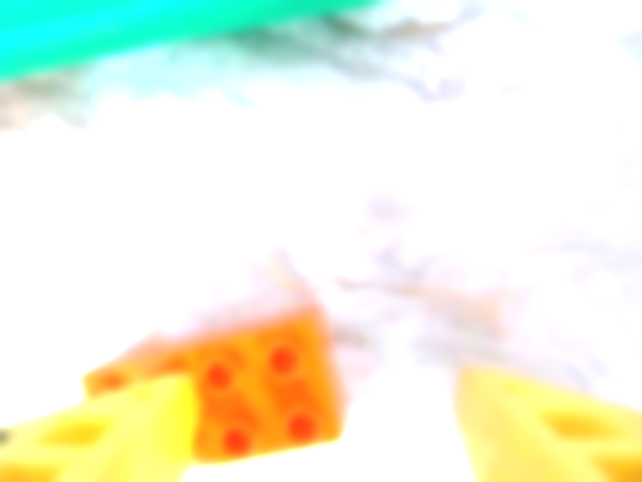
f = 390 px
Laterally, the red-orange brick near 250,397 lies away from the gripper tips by 0.018m left.
